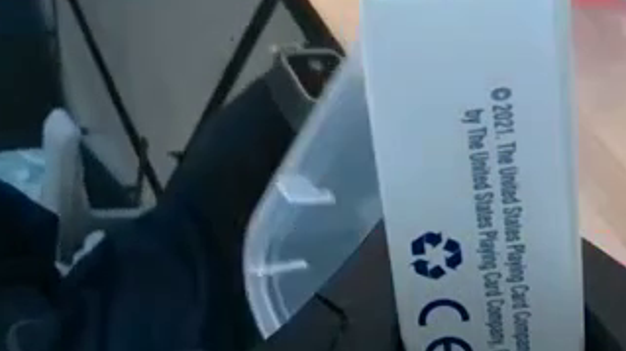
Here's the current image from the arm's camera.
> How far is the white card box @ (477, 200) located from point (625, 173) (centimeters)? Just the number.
25.0
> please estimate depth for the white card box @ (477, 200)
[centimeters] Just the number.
6.4
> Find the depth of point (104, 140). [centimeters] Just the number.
282.3
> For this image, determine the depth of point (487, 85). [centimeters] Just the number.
6.0
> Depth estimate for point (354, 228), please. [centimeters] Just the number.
25.2
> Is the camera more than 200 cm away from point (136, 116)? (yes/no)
yes
